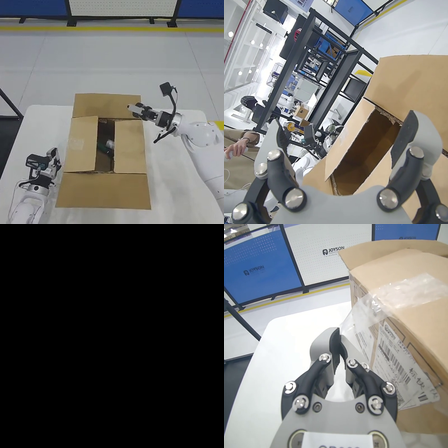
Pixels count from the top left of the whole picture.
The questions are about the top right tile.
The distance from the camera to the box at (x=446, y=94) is 0.154 m.
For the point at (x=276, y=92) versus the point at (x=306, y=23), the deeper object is the point at (x=276, y=92).
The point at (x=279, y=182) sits 0.069 m from the camera.
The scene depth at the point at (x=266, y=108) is 0.771 m.
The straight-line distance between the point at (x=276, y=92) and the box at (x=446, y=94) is 0.779 m.
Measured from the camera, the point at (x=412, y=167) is 0.066 m away.
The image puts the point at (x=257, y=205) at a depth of 0.069 m.
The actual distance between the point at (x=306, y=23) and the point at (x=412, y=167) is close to 0.788 m.
